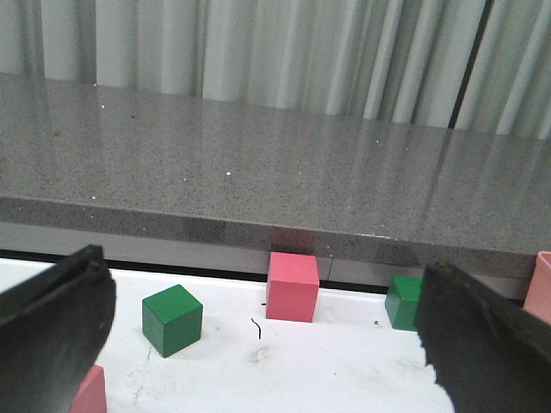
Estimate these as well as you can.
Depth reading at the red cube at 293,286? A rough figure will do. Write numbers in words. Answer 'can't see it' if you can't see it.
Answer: fifty centimetres
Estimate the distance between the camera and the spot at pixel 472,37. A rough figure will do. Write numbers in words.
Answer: one hundred six centimetres
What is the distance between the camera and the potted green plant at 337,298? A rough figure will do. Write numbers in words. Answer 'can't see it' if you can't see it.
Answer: can't see it
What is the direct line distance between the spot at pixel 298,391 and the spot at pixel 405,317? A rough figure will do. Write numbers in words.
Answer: seventeen centimetres
